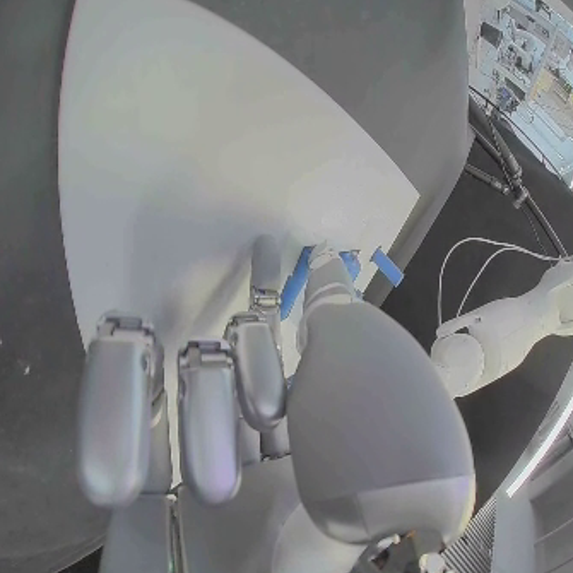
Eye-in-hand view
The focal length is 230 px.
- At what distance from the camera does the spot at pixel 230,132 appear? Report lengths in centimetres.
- Somewhere near 7.8 centimetres.
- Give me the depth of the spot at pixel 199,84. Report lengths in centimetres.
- 6.1 centimetres or so.
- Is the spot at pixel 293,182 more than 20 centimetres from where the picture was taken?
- no
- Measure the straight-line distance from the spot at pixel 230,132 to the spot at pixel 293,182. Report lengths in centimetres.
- Around 4.6 centimetres, point to point.
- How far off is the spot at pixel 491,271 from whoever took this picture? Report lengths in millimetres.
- Close to 555 millimetres.
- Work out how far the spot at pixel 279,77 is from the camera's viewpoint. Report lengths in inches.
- Somewhere near 3.1 inches.
